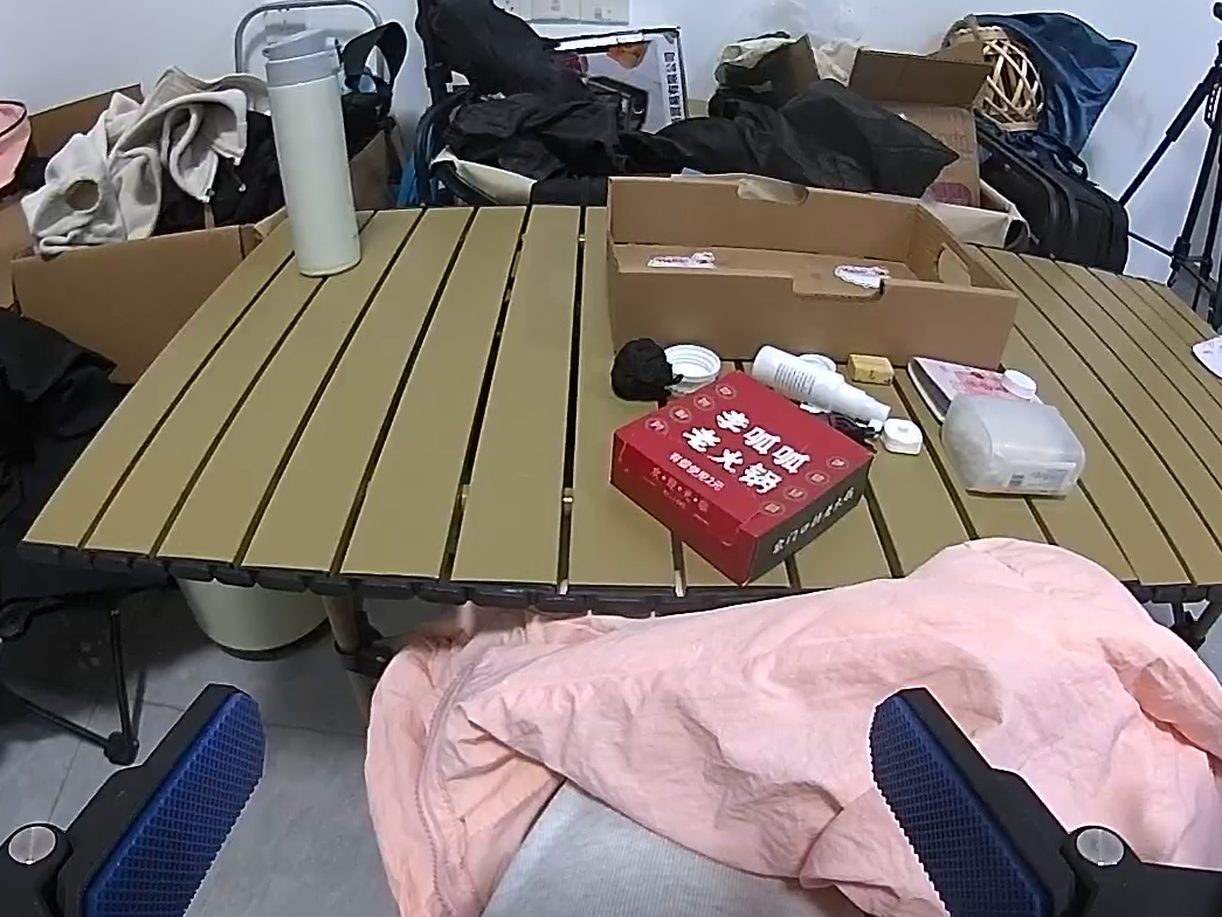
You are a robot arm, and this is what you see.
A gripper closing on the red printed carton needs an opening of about 10.8 cm.
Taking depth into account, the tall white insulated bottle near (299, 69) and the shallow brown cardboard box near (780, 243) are 45.9 cm apart.
